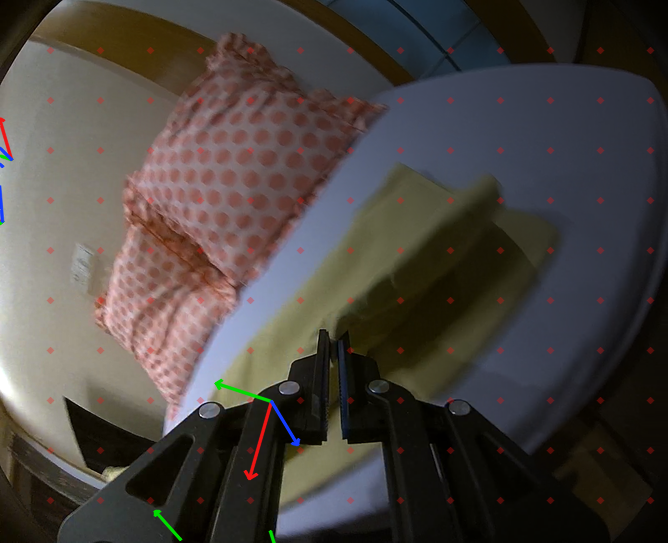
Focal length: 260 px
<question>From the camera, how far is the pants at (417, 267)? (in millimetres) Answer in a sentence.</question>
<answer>The camera is separated from the pants at (417, 267) by 118 mm.</answer>
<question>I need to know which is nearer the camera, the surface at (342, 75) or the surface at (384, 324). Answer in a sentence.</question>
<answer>In the comparison between the surface at (342, 75) and the surface at (384, 324), the closer to the camera is the surface at (384, 324).</answer>
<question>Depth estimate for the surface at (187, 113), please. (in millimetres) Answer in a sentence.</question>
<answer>The picture puts the surface at (187, 113) at a depth of 365 mm.</answer>
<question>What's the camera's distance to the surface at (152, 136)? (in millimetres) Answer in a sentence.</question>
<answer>The depth at the surface at (152, 136) is 445 mm.</answer>
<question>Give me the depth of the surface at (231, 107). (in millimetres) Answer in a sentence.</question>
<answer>The range from the camera to the surface at (231, 107) is 357 mm.</answer>
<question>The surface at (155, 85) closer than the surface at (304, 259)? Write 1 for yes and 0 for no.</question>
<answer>0</answer>
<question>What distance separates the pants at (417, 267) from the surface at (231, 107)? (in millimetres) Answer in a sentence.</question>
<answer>A straight line from the pants at (417, 267) to the surface at (231, 107) would be 430 mm long.</answer>
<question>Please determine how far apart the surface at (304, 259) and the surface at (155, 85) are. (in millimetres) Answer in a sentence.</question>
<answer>Going straight from the surface at (304, 259) to the surface at (155, 85) covers 598 mm.</answer>
